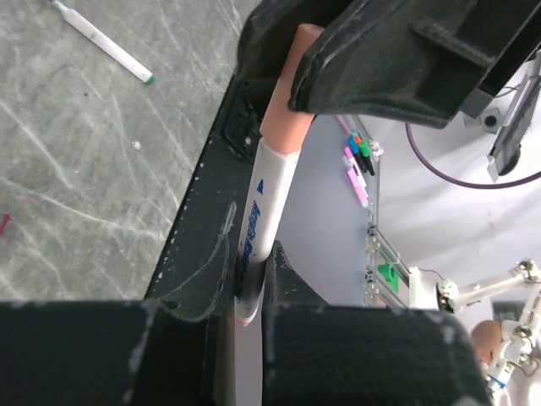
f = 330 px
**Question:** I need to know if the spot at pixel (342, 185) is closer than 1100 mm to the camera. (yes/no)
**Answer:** yes

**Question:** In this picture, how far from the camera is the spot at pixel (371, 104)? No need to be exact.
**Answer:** 89 mm

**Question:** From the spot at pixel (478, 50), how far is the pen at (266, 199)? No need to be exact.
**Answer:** 82 mm

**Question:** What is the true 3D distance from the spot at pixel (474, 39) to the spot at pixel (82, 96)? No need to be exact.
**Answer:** 310 mm

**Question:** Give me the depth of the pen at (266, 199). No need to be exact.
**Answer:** 104 mm

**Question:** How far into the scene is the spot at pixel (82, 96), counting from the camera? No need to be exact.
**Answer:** 299 mm

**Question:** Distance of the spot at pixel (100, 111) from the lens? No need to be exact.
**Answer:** 311 mm

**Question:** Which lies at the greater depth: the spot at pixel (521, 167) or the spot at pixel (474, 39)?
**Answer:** the spot at pixel (521, 167)

